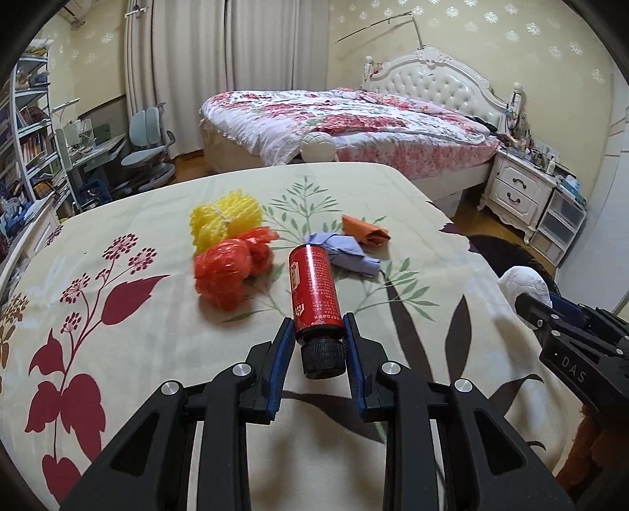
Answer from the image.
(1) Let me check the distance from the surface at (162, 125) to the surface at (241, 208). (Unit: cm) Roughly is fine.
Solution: The distance is about 247 cm.
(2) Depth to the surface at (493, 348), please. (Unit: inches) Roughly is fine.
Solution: Somewhere near 6 in.
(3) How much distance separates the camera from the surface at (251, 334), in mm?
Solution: The surface at (251, 334) sits about 166 mm away.
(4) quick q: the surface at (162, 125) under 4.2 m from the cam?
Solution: yes
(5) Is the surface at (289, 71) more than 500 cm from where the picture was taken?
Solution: no
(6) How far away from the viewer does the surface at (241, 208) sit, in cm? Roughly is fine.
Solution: That's 21 cm.
